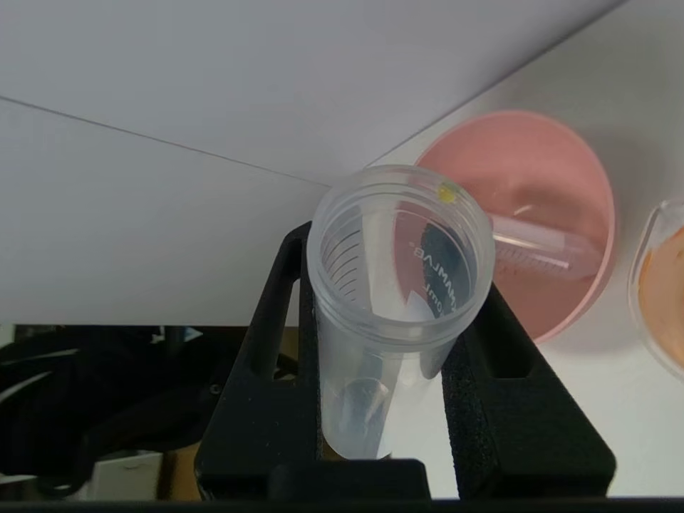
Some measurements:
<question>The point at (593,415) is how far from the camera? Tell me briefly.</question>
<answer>Looks like 301 mm.</answer>
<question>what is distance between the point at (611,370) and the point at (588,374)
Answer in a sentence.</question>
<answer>My estimate is 15 mm.</answer>
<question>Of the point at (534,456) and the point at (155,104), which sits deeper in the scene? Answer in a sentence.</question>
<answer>The point at (155,104) sits farther back.</answer>
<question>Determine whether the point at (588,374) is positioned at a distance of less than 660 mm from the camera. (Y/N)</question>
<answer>Y</answer>
